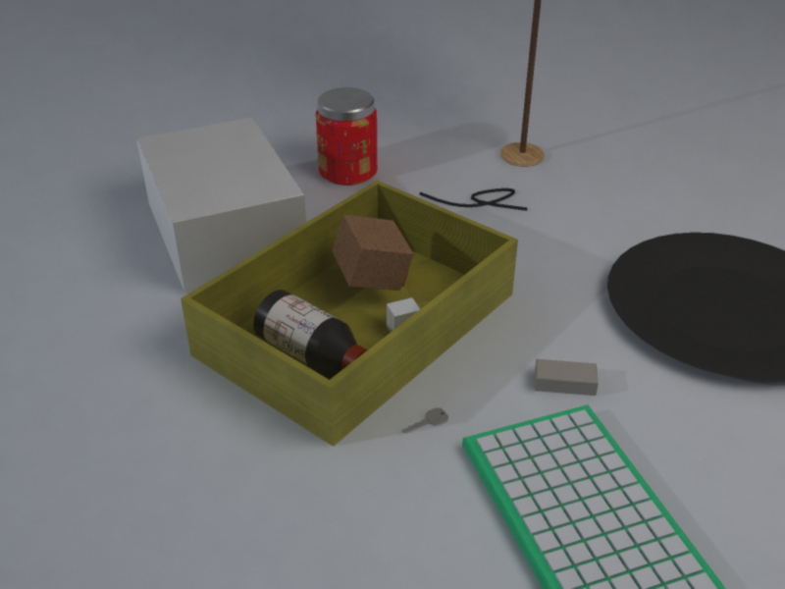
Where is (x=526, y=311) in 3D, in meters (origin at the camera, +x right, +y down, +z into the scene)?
(0.148, 0.019, 0.987)

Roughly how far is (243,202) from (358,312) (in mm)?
175

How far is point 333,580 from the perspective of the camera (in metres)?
0.713

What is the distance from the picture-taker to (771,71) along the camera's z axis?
1.504m

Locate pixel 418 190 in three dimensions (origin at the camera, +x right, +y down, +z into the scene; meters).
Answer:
(0.035, -0.138, 1.192)

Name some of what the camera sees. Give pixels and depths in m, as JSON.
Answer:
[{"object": "jar", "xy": [346, 135], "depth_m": 1.152}]

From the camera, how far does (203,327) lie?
88.0 centimetres

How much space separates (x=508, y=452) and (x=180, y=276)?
439 millimetres

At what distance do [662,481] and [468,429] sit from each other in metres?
0.180

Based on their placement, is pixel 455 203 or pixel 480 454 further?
pixel 455 203

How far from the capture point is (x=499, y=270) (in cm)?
96.1

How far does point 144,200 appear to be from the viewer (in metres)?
1.172

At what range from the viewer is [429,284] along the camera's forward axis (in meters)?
1.022

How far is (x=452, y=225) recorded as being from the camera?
3.317ft

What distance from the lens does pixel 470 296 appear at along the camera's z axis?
930 millimetres

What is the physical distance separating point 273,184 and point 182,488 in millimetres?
379

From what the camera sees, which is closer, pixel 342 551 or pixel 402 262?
pixel 342 551

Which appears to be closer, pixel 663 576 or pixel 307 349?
pixel 663 576
